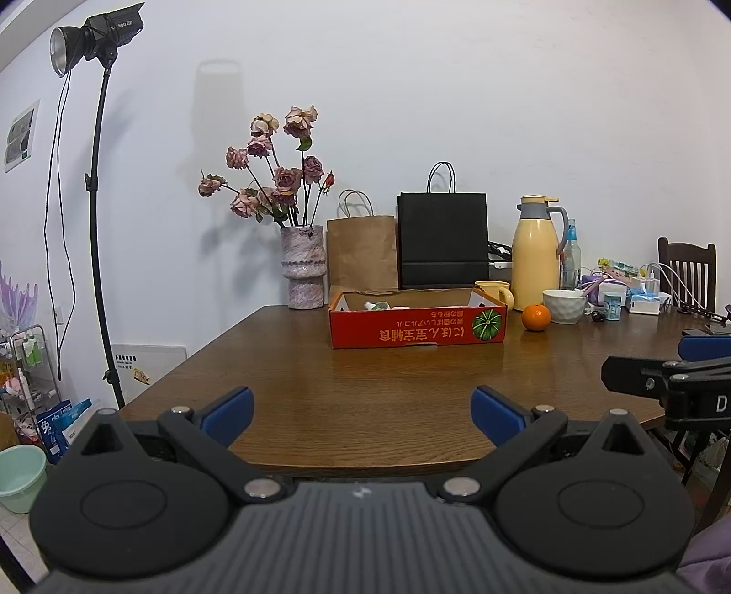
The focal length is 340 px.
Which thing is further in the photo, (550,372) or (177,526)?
(550,372)

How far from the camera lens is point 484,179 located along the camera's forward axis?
3.288 ft

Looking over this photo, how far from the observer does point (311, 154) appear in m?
1.007

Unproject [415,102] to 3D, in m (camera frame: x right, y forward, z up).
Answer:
(0.168, 0.960, 0.658)

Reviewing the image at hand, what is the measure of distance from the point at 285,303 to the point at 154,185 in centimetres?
68.2

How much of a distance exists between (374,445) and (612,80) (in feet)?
5.133

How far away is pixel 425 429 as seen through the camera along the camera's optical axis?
34.5 cm

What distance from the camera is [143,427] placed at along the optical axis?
0.081 meters

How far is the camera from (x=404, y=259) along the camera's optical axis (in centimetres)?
95.1

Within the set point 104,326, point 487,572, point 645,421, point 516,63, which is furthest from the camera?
point 516,63

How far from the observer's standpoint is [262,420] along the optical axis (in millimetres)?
372

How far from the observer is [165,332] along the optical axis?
1.142m

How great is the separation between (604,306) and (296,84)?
1.157 metres

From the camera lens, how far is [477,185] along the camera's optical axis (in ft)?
3.304

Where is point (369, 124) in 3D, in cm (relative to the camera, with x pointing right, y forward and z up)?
(1.8, 98.2, 57.5)

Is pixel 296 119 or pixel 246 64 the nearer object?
pixel 296 119

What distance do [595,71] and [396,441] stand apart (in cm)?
149.9

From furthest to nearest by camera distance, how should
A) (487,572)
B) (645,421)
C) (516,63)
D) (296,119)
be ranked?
(516,63) > (296,119) > (645,421) > (487,572)

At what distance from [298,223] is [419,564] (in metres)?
1.065

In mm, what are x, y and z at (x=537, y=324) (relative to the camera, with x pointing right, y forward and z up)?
(362, 651, -40)

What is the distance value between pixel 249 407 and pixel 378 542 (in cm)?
10.6

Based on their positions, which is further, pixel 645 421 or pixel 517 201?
pixel 517 201

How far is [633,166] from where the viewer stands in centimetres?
94.7
